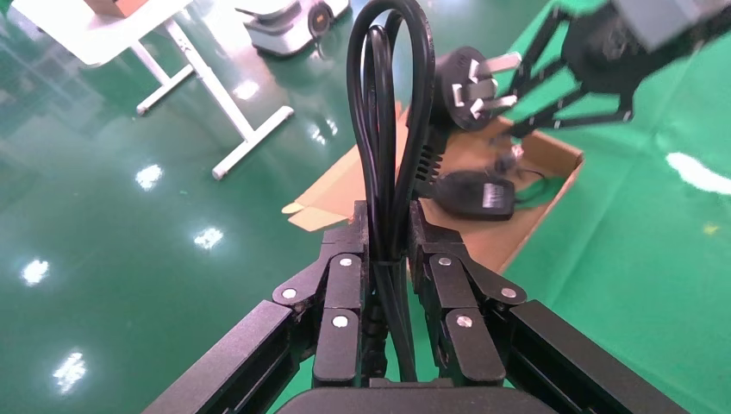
Operator: From the camera's point of view, which is nearer: the spot at (3, 177) or the spot at (471, 162)? Answer in JSON.
Robot: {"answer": "spot at (471, 162)"}
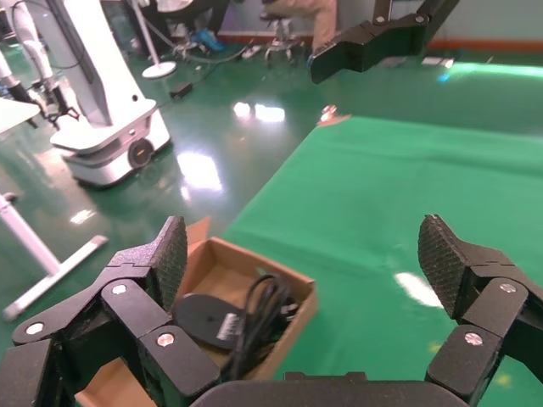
Operator: From the camera's point of view, which is nearer: the spot at (13, 374) or the box near (297, 293)? Answer in JSON.
Robot: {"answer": "spot at (13, 374)"}
